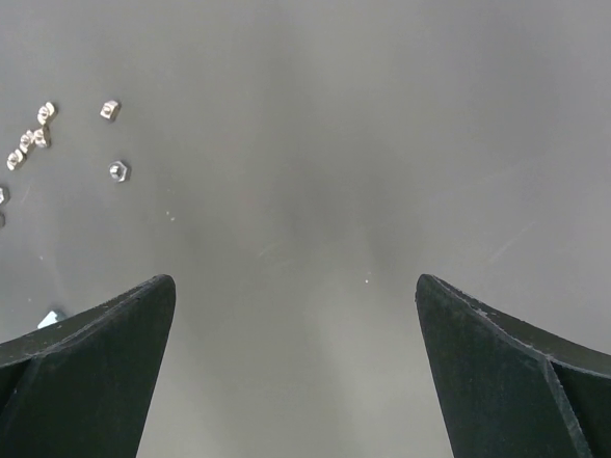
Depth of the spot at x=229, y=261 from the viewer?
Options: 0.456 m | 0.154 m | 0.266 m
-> 0.266 m
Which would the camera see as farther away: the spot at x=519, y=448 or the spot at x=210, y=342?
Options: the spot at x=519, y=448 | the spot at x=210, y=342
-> the spot at x=210, y=342
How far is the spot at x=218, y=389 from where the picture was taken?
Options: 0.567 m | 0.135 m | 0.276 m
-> 0.276 m
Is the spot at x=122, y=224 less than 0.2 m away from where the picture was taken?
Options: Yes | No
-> No
